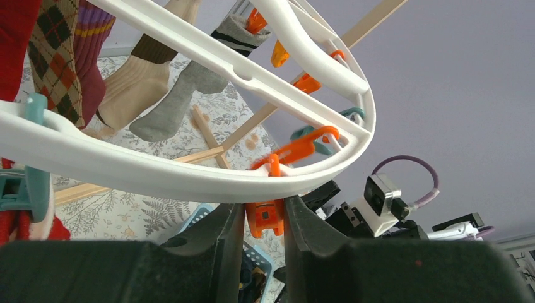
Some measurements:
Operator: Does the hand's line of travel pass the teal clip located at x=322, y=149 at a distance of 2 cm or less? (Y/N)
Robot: N
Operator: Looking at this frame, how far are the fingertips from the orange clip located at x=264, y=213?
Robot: about 2.3 cm
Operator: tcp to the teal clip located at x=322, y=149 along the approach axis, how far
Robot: about 1.8 cm
